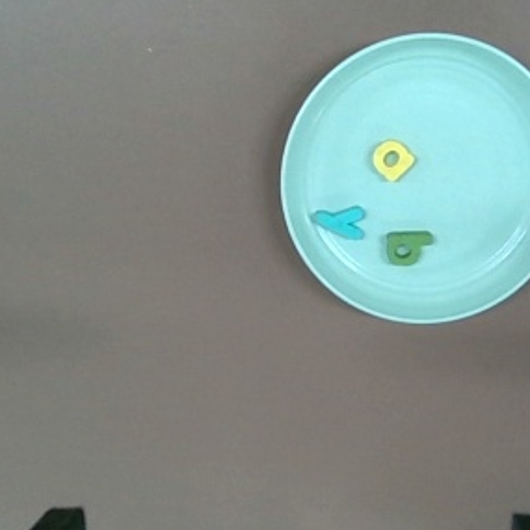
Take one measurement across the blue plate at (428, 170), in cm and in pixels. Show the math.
Actual size ≈ 19.9 cm
Edges: (426, 34), (426, 322)
Size in pixels = 322 − 34 = 288 px
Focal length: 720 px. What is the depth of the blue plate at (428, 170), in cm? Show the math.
Distance from the camera = focal length × actual size / size in pixels = 720 × 19.9 / 288 = 49.7 cm
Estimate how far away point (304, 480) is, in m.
0.580
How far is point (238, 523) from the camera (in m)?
0.591
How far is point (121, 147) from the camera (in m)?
0.503
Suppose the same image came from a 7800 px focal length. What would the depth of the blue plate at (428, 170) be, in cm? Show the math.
Distance from the camera = focal length × actual size / size in pixels = 7800 × 19.9 / 288 = 539.0 cm
